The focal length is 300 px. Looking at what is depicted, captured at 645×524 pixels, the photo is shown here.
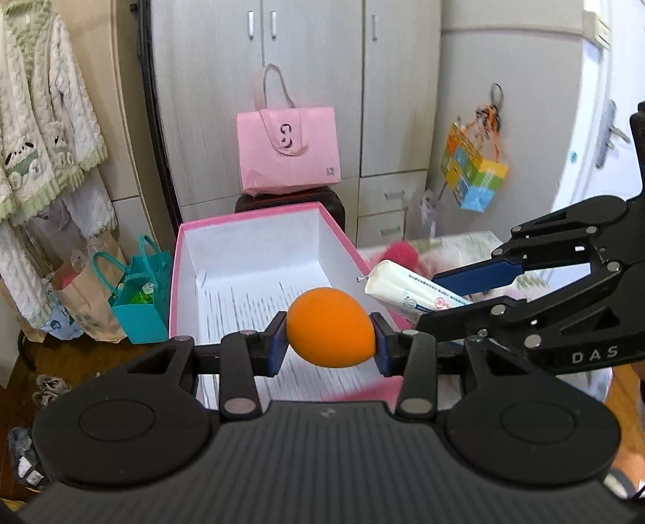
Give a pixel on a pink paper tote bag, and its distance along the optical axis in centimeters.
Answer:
[288,155], 90.8 centimeters

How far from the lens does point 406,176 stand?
127.1 cm

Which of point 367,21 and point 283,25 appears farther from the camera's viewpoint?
point 367,21

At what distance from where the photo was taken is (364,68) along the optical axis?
0.936 m

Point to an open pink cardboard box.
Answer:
(179,258)

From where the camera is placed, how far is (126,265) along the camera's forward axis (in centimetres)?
98.7

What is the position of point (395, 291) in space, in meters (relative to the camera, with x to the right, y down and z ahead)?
(0.037, 0.022, 0.154)

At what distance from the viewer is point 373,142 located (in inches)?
44.13

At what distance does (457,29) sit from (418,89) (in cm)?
32.6

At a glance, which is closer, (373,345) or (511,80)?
(373,345)

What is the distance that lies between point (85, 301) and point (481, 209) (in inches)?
54.57

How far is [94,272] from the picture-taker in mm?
799

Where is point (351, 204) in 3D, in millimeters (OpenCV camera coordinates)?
(107, -187, 1250)

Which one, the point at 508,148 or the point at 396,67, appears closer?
the point at 508,148

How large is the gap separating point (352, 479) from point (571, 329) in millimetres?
106

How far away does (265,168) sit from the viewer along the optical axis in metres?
0.896

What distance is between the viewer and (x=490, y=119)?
2.613 feet

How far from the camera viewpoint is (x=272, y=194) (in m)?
0.993

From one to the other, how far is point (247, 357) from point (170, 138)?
99.4 cm
